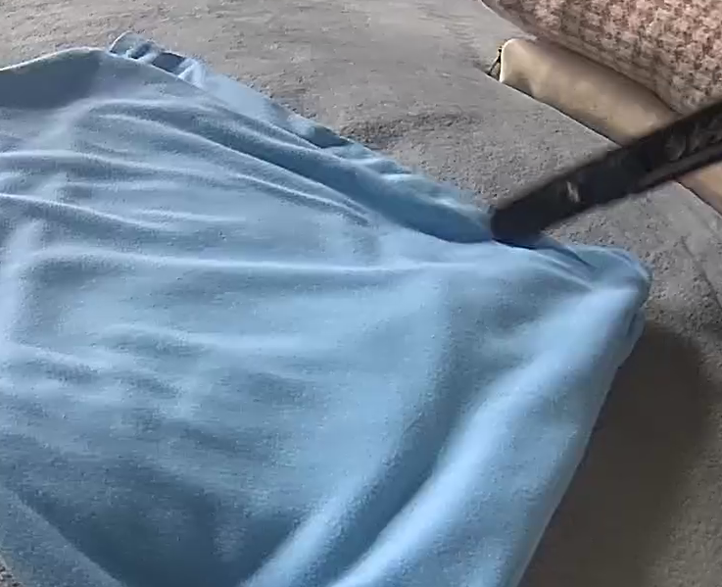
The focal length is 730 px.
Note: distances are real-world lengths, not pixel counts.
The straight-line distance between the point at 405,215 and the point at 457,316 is 0.066 meters.
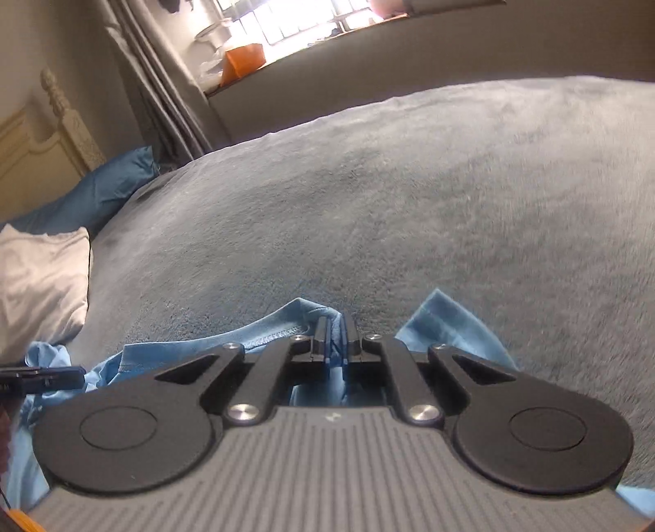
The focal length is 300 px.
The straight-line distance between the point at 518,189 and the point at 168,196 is 0.580 meters.
